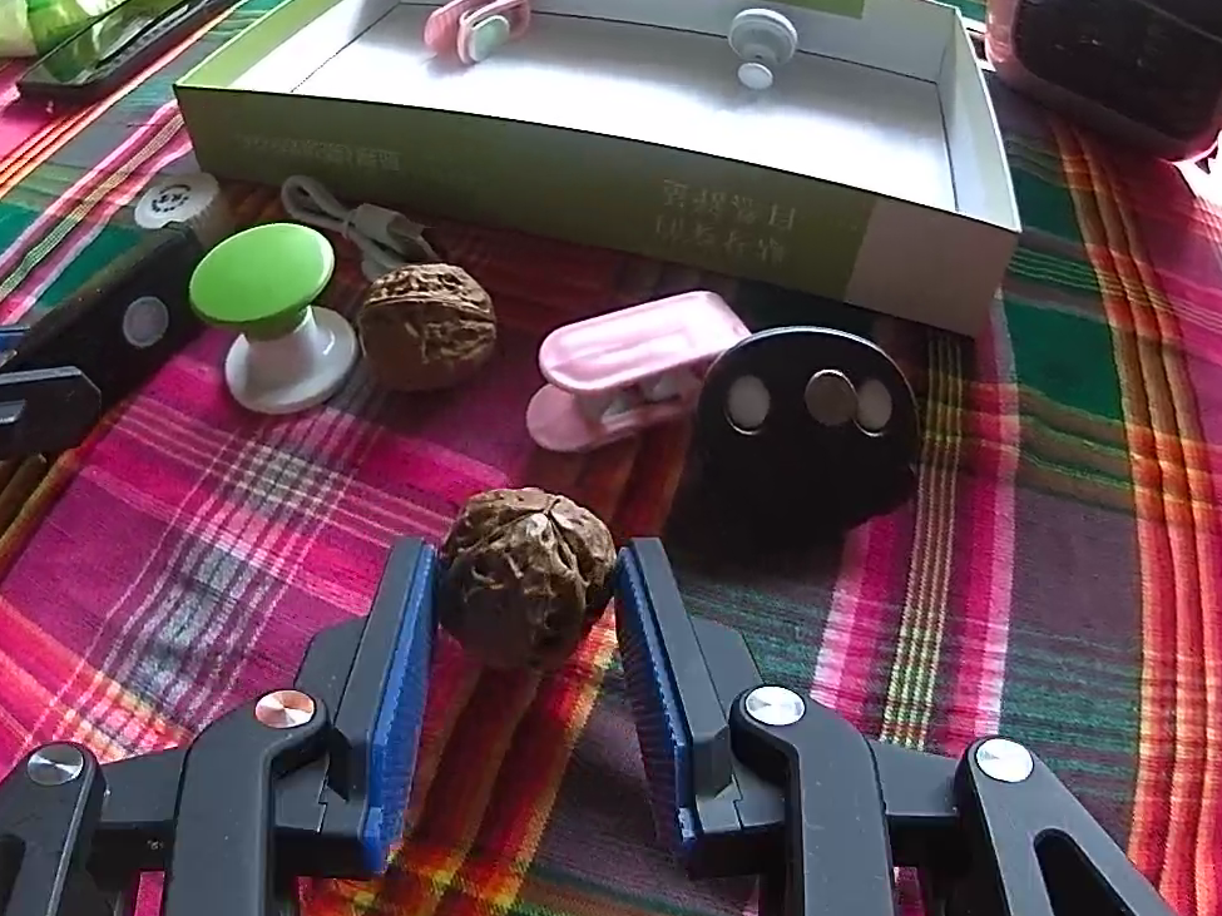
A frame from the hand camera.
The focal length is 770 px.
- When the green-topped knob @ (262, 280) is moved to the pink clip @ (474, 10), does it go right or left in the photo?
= right
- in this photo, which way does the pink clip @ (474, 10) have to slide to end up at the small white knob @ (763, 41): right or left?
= right
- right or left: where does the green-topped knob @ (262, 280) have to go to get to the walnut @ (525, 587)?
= right
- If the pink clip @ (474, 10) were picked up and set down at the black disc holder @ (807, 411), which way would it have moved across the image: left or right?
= right
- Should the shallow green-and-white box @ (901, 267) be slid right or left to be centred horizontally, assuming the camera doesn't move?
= left
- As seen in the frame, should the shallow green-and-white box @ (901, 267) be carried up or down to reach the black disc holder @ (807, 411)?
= down
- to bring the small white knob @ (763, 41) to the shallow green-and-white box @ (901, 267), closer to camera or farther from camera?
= closer
